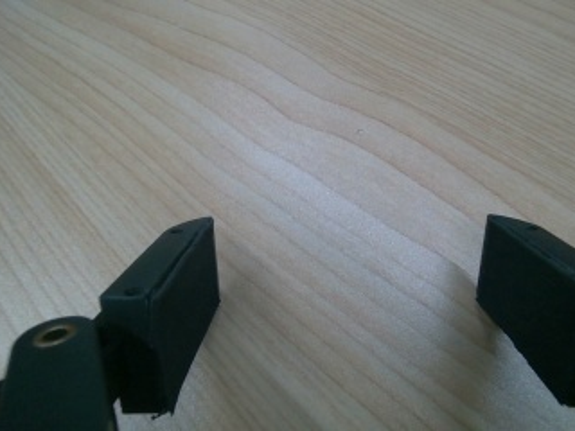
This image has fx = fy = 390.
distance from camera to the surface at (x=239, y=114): 140 mm
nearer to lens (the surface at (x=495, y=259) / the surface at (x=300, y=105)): the surface at (x=495, y=259)
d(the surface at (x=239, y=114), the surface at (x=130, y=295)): 91 mm
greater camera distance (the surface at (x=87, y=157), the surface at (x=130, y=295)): the surface at (x=87, y=157)
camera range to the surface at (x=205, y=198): 123 mm
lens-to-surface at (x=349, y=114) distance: 137 mm
